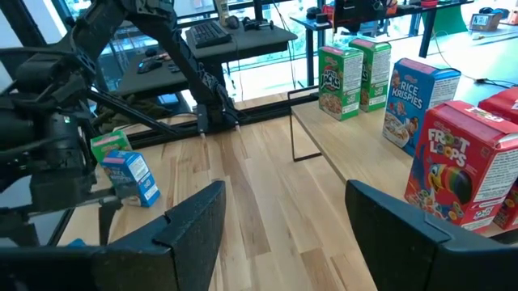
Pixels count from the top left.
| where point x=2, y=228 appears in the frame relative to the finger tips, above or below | Below |
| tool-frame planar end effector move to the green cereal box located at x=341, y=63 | Right: 11.5 centimeters, up: 3.2 centimeters |
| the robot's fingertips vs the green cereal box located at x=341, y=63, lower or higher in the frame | Lower |
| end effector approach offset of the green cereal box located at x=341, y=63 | 35.8 centimeters |
